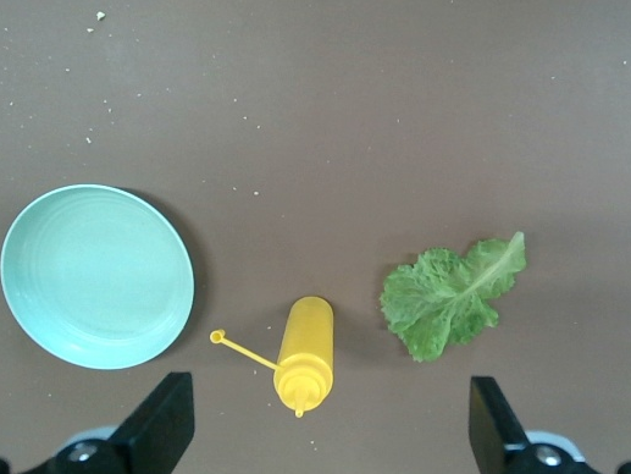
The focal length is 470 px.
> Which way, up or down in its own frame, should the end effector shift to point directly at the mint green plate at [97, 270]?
Down
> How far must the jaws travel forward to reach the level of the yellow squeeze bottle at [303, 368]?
About 197mm
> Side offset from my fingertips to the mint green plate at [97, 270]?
275mm to the left
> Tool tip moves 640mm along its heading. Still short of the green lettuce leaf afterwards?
No
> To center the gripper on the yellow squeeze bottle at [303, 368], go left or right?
Left
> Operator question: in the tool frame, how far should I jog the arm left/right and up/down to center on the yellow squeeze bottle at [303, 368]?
37mm to the left; 84mm down
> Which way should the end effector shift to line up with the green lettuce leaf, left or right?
Right
